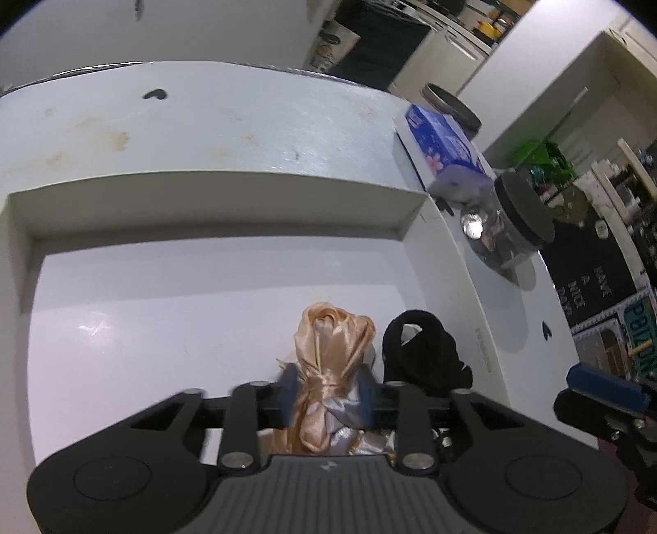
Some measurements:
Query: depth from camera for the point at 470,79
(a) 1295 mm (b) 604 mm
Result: a
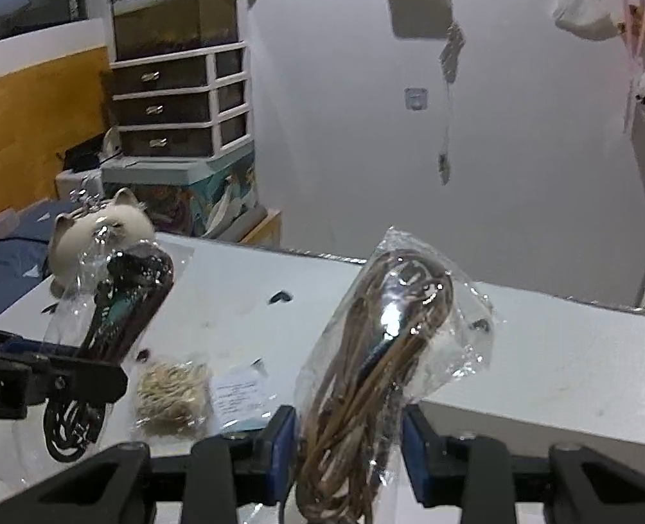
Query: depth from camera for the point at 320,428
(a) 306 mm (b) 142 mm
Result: b
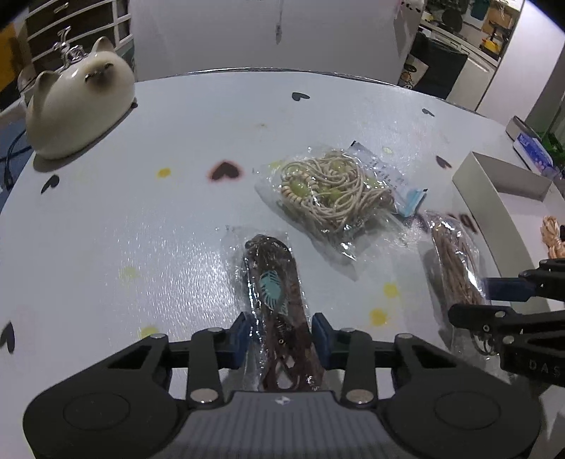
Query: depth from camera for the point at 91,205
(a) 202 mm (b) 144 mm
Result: a
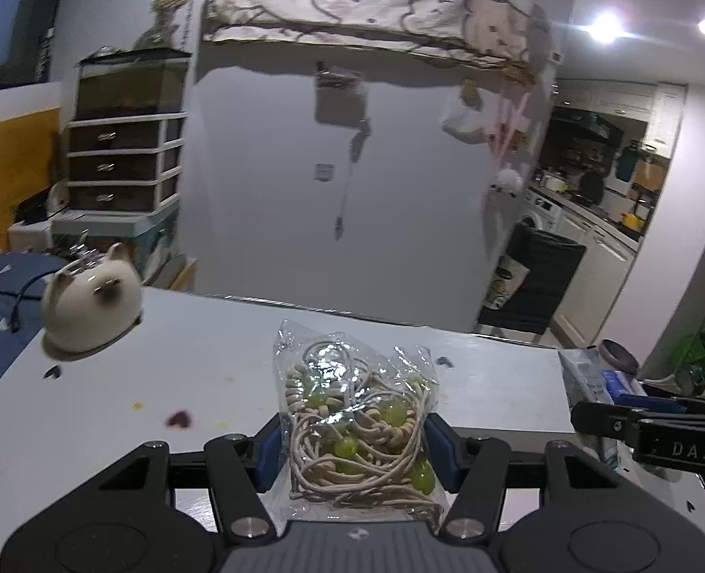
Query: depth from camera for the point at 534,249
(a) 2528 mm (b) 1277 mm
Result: b
